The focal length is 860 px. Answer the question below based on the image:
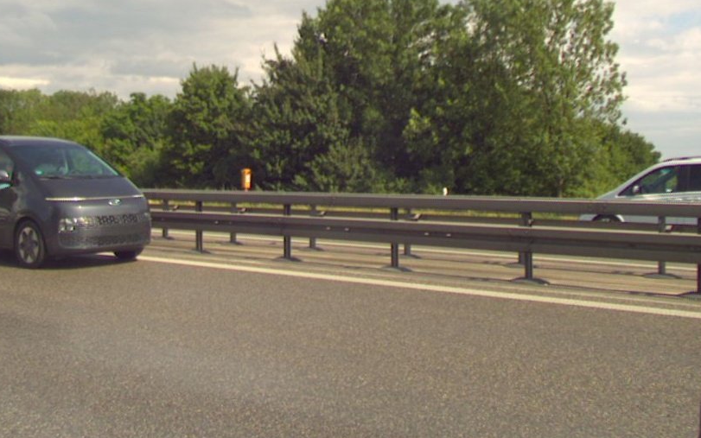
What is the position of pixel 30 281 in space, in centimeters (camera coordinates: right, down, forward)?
(-421, 80, 1106)

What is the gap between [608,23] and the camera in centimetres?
3876

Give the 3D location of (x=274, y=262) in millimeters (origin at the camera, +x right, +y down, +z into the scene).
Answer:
(-1161, 638, 13208)

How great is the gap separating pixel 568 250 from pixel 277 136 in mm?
32781

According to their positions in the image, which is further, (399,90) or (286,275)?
(399,90)

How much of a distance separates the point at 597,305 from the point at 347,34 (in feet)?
135

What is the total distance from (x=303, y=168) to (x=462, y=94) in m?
9.11

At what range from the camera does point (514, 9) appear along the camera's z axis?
41.8 metres

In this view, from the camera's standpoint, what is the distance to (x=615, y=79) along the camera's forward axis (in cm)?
3863

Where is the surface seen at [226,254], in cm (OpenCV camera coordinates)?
(-218, 61, 1516)

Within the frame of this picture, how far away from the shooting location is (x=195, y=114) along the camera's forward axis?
1949 inches

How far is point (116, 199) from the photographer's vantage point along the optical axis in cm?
1292

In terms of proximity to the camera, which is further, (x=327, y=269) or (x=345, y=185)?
(x=345, y=185)

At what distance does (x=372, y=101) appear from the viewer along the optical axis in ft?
146

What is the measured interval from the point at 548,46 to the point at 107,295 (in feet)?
103

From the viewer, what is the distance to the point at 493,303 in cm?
952

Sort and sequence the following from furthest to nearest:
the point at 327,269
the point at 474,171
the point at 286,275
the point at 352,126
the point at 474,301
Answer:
the point at 352,126 → the point at 474,171 → the point at 327,269 → the point at 286,275 → the point at 474,301

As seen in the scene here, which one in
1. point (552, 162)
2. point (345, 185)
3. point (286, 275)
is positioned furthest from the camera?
point (345, 185)

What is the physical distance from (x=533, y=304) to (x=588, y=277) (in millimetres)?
3477

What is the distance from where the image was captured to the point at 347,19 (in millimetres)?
48509

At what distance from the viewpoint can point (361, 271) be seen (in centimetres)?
1212

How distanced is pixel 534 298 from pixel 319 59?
3606cm

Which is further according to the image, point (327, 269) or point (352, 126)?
point (352, 126)
